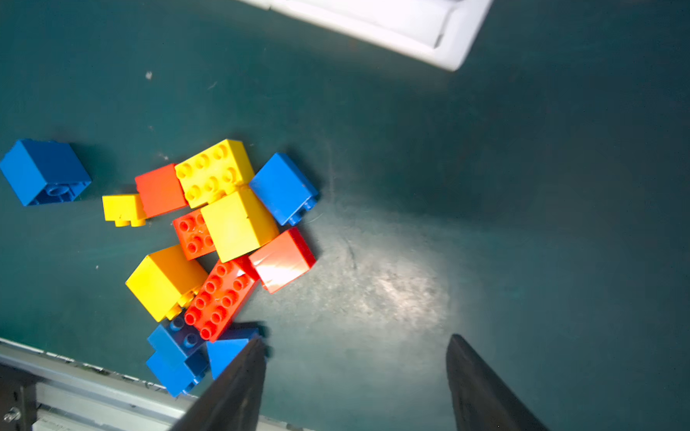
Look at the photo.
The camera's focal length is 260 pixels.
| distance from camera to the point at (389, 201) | 190 mm |
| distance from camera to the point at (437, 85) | 176 mm |
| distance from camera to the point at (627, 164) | 162 mm |
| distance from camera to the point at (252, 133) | 203 mm |
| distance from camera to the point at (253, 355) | 87 mm |
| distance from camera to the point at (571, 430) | 186 mm |
